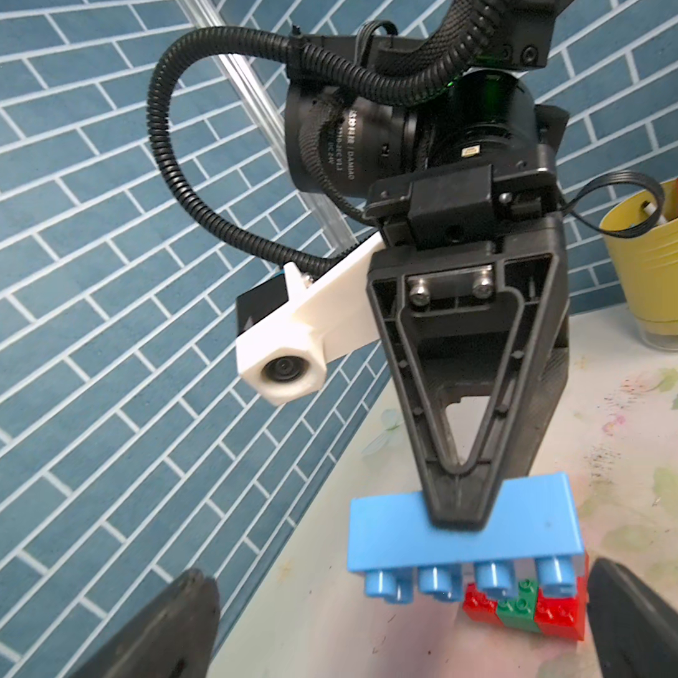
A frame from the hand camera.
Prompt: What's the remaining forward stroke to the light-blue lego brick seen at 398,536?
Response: 0.6 in

